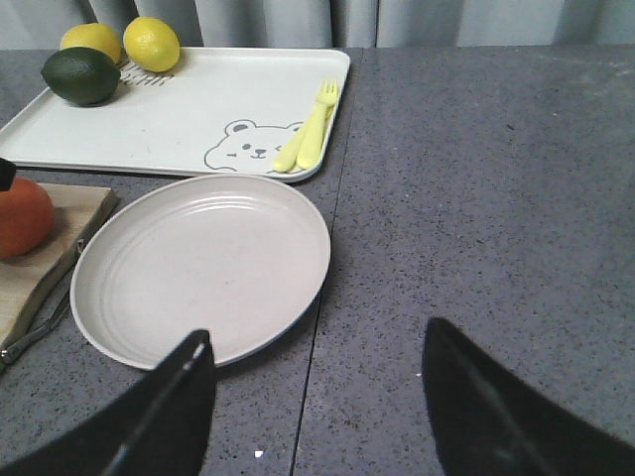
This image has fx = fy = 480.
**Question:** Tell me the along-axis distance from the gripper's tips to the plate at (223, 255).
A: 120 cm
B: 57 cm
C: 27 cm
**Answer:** C

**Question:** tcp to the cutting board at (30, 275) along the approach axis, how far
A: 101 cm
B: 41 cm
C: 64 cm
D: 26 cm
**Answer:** D

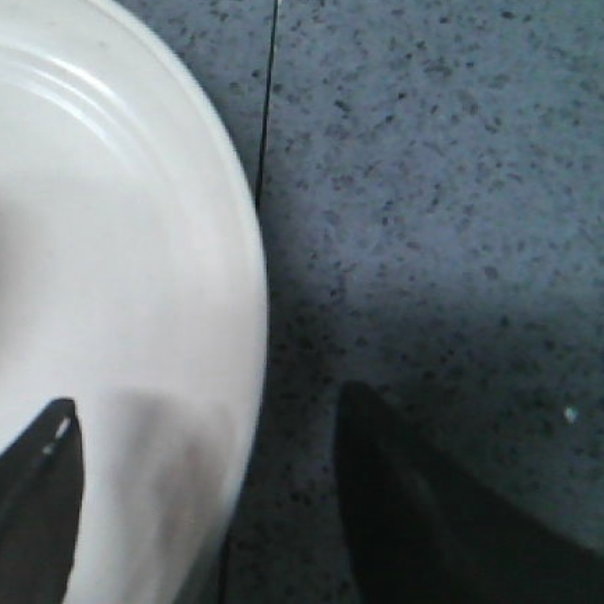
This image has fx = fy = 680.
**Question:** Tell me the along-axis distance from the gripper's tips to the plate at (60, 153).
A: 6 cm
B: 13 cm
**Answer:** A

